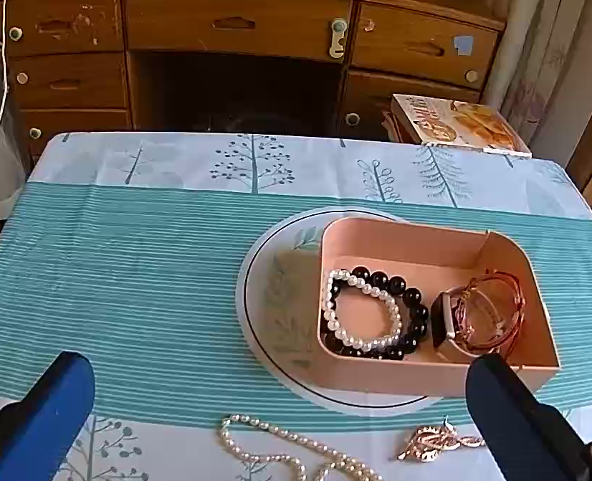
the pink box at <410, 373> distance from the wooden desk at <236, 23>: 82 cm
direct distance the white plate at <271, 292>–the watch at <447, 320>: 14 cm
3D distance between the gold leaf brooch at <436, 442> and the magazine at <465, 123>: 67 cm
